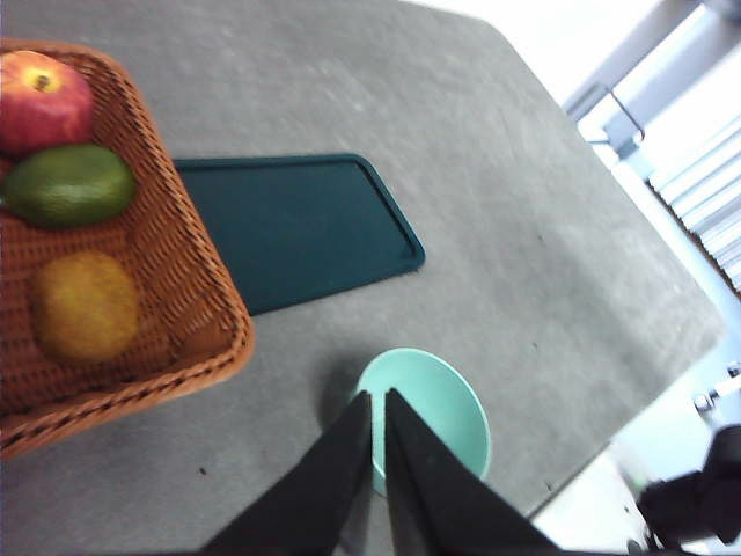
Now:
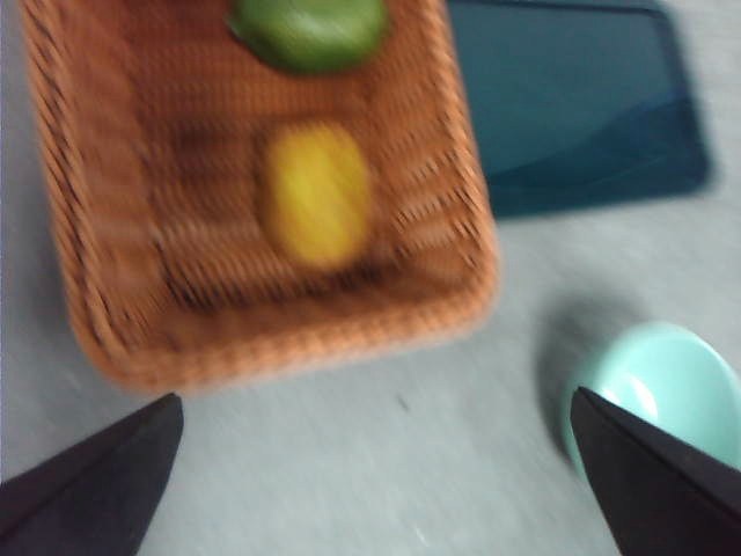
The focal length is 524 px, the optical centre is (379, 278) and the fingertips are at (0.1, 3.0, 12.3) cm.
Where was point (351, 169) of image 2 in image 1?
[113, 278]
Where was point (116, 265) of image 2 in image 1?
out of view
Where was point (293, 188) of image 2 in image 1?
[61, 297]
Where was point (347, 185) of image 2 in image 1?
[111, 291]
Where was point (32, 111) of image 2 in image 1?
out of view
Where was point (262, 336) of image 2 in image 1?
[46, 416]
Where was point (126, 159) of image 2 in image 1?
out of view
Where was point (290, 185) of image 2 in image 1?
[57, 296]
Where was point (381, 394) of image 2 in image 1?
[180, 468]
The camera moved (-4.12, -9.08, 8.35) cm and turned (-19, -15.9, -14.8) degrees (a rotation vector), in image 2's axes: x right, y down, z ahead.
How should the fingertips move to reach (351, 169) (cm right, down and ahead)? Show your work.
Same point in image 1: (113, 278)
Lens distortion: small
Without the rotation = (113, 278) rotated by (19, 15.9, 14.8) degrees = (295, 57)
Disparity in y = 57 - 169 = -112 px
Pixels from centre = 57 - 278 = -221 px
Depth = (focal length · move down - pixels from centre · move ahead) / disparity = (524 · (-9.08) - (-221) · 8.35) / (-112) = (-4757.92 - (-1845.35)) / (-112) = -2912.57 / (-112) = 26.0 cm
Right of the camera = (x - centre x) · depth / focal length = (351 - 379) · 26.0 / 524 = -1.4 cm
Down from the camera = (y - centre y) · depth / focal length = (169 - 278) · 26.0 / 524 = -5.4 cm
Offset = (right, down, depth) - fingertips = (-1.4, -5.4, 26.0) - (0.1, 3.0, 12.3) = (-1.5, -8.4, 13.7) cm
If I closed now, would that point be between the fingertips? no
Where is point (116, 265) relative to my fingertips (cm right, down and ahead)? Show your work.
Same point in image 1: out of view, so can't triangulate
Depth ≈ 22.7 cm
Right of the camera = (x - centre x) · depth / focal length = (116 - 379) · 22.7 / 524 = -11.4 cm
Down from the camera = (y - centre y) · depth / focal length = (265 - 278) · 22.7 / 524 = -0.6 cm
Offset = (right, down, depth) - fingertips = (-11.4, -0.6, 22.7) - (0.1, 3.0, 12.3) = (-11.5, -3.6, 10.4) cm
If I closed now, would that point be between the fingertips? no
